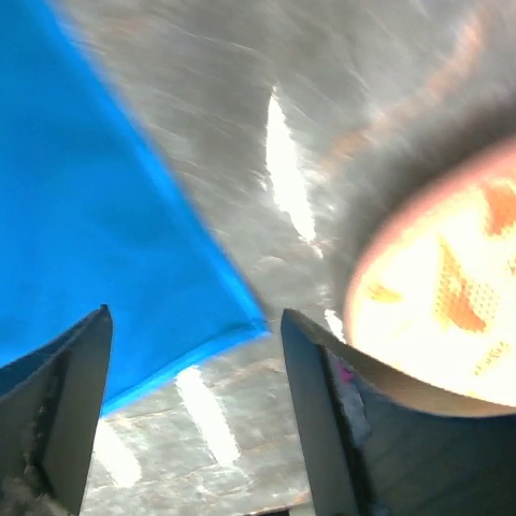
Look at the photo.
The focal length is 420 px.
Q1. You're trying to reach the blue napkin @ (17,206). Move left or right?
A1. left

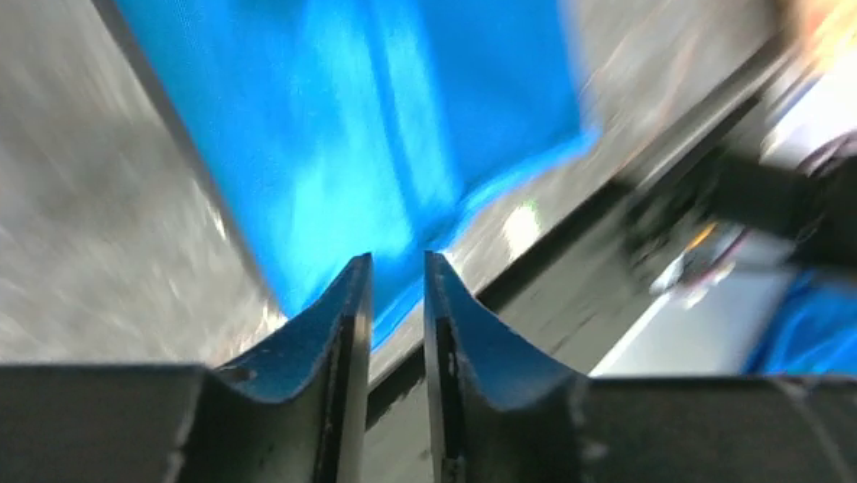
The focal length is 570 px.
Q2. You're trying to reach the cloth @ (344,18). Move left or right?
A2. left

